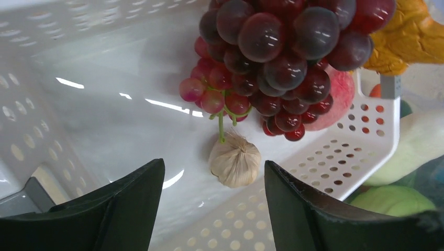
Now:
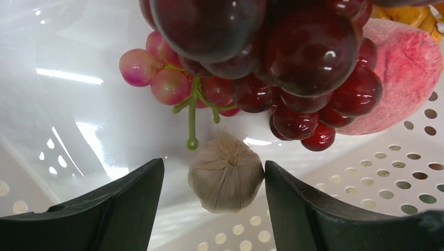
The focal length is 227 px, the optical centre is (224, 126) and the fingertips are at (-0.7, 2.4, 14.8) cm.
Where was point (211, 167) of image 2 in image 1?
[228, 155]
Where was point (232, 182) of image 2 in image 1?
[243, 165]
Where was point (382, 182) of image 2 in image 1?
[330, 163]
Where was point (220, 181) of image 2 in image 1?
[235, 164]
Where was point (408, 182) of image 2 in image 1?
[344, 160]
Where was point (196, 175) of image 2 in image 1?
[216, 162]
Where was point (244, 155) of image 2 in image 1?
[249, 145]
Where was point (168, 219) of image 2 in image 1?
[188, 206]
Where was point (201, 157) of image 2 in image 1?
[219, 149]
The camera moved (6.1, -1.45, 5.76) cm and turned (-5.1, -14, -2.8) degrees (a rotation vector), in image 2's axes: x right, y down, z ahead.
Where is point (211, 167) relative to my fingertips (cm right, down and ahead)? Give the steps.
Match in image 1: (228, 155)
Lens distortion: small
Corrected for the turn = (228, 155) rotated by (5.1, 14, 2.8) degrees = (284, 137)
Shift in x = 284 - 211 = 73 px
Pixels from centre = 284 - 224 = 60 px
Depth = (focal length × move right - pixels from centre × move ahead) / shift = (227 × 6.1 - 60 × 5.76) / 73 = (1384.7 - 345.6) / 73 = 1039.1 / 73 = 14.2 cm
Right of the camera = (x - centre x) × depth / focal length = (211 - 224) × 14.2 / 227 = -0.8 cm
Down from the camera = (y - centre y) × depth / focal length = (167 - 126) × 14.2 / 227 = 2.6 cm
Offset = (right, down, depth) - fingertips = (-0.8, 2.6, 14.2) - (-0.7, 2.4, 14.8) = (-0.1, 0.2, -0.6) cm
Between the fingers? yes
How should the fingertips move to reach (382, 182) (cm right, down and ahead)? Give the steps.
Match in image 1: (330, 163)
Lens distortion: small
Corrected for the turn = (330, 163) rotated by (5.1, 14, 2.8) degrees = (404, 154)
Shift in y = 154 - 182 = -28 px
Pixels from centre = 154 - 126 = 28 px
Depth = (focal length × move down - pixels from centre × move ahead) / shift = (227 × (-1.45) - 28 × 5.76) / (-28) = (-329.15 - 161.28) / (-28) = -490.43 / (-28) = 17.5 cm
Right of the camera = (x - centre x) × depth / focal length = (382 - 224) × 17.5 / 227 = 12.2 cm
Down from the camera = (y - centre y) × depth / focal length = (182 - 126) × 17.5 / 227 = 4.3 cm
Offset = (right, down, depth) - fingertips = (12.2, 4.3, 17.5) - (-0.7, 2.4, 14.8) = (12.9, 1.9, 2.7) cm
Between the fingers? no
